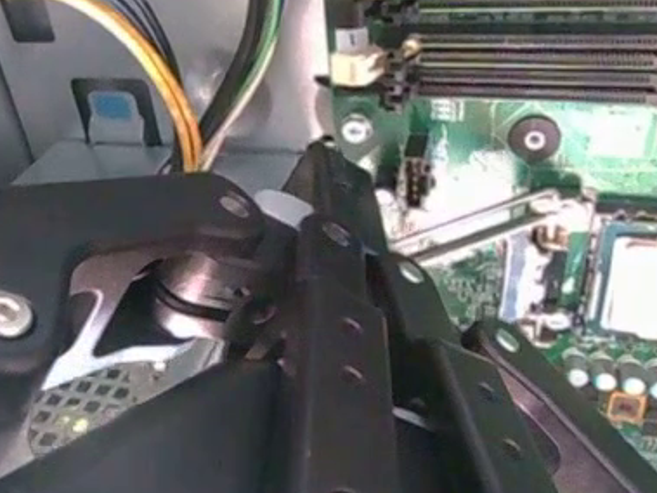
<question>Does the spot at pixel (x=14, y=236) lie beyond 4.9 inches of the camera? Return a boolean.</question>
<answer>False</answer>
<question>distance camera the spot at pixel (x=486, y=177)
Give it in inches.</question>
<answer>7.0</answer>
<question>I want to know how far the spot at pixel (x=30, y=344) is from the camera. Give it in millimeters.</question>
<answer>70</answer>
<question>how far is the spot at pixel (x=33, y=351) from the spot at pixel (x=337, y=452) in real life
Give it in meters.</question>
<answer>0.033</answer>
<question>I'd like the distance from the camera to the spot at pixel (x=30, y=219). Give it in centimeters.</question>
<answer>8.5</answer>
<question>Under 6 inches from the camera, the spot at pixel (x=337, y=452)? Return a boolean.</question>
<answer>True</answer>
